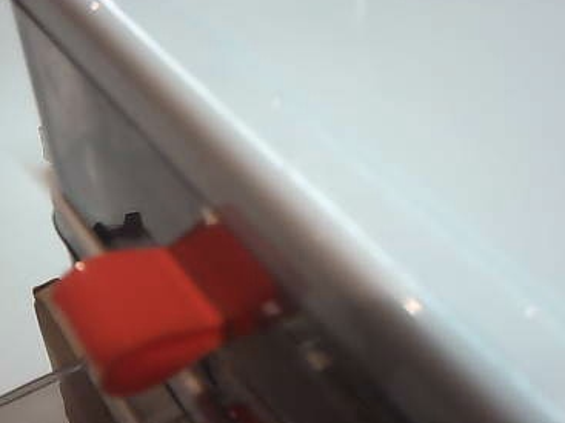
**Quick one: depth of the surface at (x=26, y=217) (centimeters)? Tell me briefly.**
Around 41.2 cm.

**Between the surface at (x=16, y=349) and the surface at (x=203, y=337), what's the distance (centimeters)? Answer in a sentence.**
That's roughly 29.3 cm.

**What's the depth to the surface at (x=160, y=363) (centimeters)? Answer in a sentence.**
It's 7.7 cm away.

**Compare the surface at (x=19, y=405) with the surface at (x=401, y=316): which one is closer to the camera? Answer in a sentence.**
The surface at (x=401, y=316) sits closer.

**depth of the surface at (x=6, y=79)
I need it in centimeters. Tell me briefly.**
52.2 cm, roughly.

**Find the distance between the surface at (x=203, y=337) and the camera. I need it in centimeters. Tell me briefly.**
Depth: 7.9 cm.

